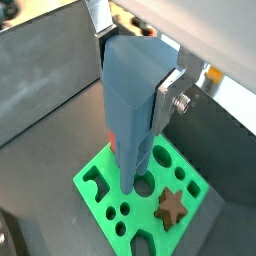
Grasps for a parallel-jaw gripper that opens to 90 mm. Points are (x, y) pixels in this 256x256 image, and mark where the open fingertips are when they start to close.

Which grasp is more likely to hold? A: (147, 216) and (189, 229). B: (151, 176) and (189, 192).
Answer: A

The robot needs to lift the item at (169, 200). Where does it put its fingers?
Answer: [[155, 191], [182, 230]]

